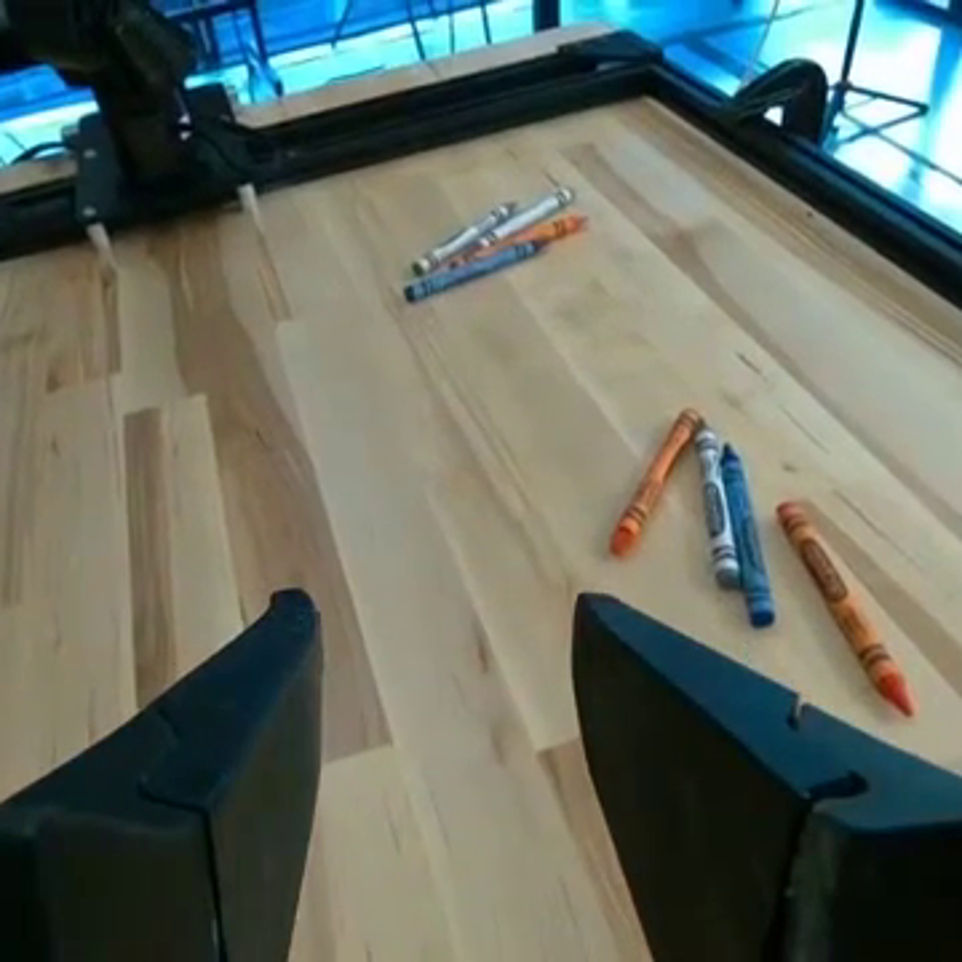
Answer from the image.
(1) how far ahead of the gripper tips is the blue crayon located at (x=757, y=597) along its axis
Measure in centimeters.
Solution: 17.7 cm from the fingertips.
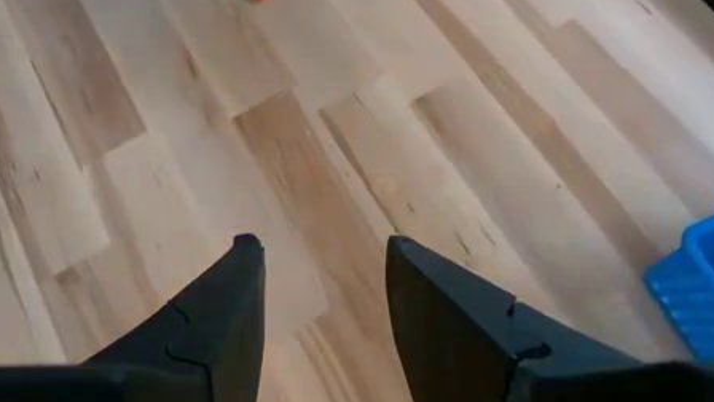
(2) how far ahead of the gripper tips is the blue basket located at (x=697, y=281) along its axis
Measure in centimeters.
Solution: 8.4 cm from the fingertips.
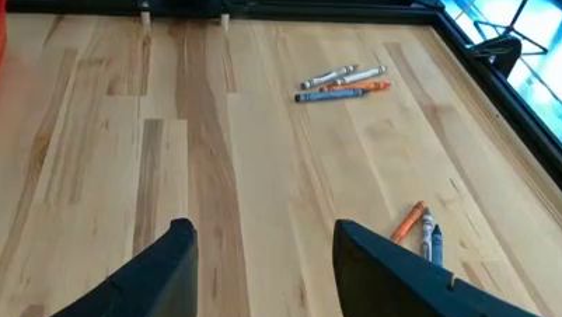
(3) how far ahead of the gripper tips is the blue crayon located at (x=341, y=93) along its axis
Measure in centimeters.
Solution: 41.8 cm from the fingertips.
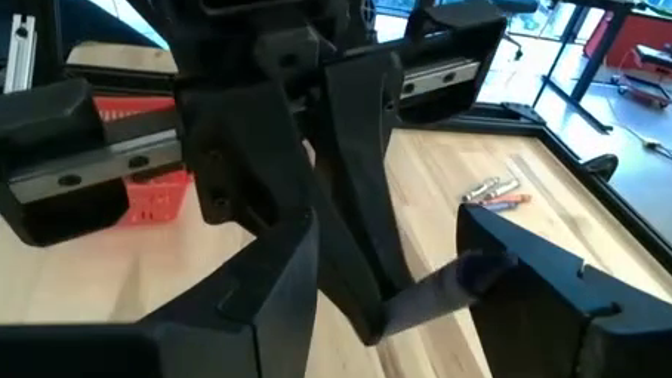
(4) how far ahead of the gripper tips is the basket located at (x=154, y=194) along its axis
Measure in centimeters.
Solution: 29.5 cm from the fingertips.
